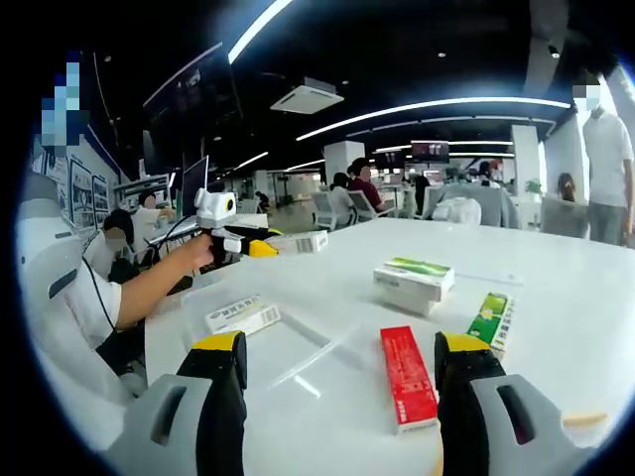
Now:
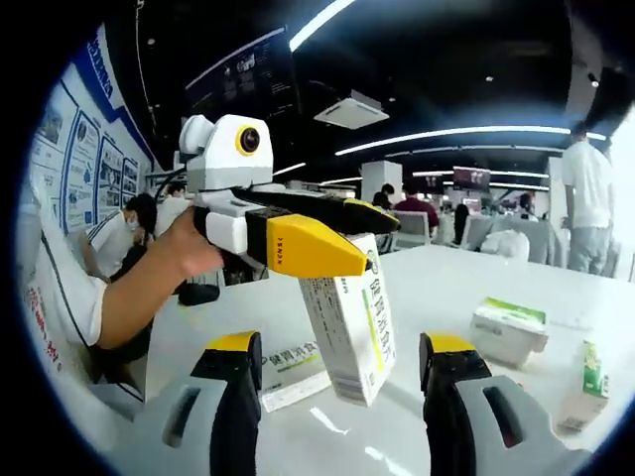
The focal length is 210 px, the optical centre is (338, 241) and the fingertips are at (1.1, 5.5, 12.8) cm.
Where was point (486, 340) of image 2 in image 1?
[386, 291]
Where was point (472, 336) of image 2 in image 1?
[374, 288]
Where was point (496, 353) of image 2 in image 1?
[399, 302]
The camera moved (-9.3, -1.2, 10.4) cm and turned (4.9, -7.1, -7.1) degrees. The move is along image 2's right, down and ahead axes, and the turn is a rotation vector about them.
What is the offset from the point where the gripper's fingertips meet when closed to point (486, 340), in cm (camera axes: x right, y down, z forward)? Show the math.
In image 1: (386, 291)
Lens distortion: too large to triangulate
Depth ≈ 21.3 cm
Right of the camera ≈ 20.5 cm
Down from the camera ≈ 13.8 cm
From the fingertips = (right, down, depth) − fingertips = (20.5, 13.8, 21.3) − (1.1, 5.5, 12.8) = (19.4, 8.3, 8.5) cm
Is that point where the fingertips would close? no
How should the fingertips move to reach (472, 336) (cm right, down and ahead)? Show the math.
In image 1: (374, 288)
Lens distortion: too large to triangulate
Depth ≈ 23.2 cm
Right of the camera ≈ 19.1 cm
Down from the camera ≈ 13.6 cm
From the fingertips = (right, down, depth) − fingertips = (19.1, 13.6, 23.2) − (1.1, 5.5, 12.8) = (18.0, 8.1, 10.4) cm
Is that point where the fingertips would close? no
